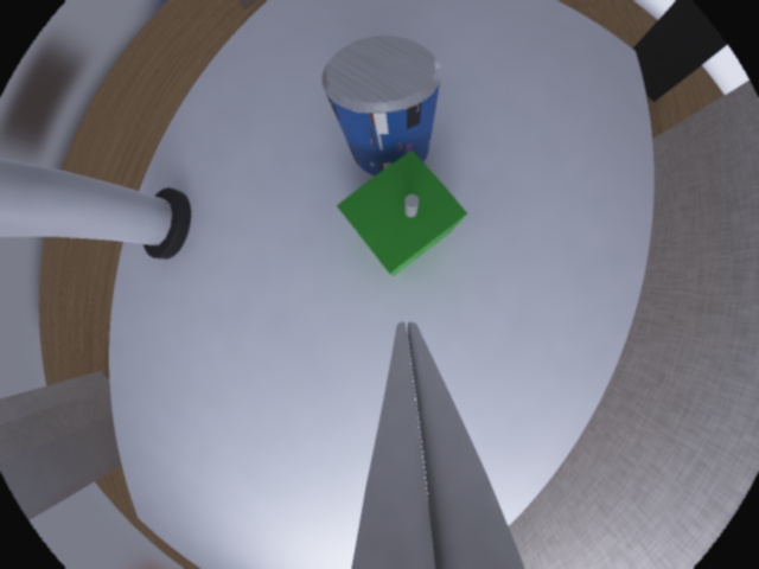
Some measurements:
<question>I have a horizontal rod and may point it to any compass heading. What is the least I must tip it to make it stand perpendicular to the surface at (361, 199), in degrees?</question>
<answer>90 degrees</answer>
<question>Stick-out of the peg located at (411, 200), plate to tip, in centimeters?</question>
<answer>2 centimetres</answer>
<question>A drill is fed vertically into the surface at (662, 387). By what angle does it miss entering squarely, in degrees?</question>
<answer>90 degrees</answer>
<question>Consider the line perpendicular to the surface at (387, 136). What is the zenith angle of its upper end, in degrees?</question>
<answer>90 degrees</answer>
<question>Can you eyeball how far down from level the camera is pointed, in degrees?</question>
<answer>85 degrees</answer>
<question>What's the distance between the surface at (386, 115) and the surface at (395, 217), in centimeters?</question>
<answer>6 centimetres</answer>
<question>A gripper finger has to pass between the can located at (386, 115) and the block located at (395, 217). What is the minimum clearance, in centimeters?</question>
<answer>1 centimetre</answer>
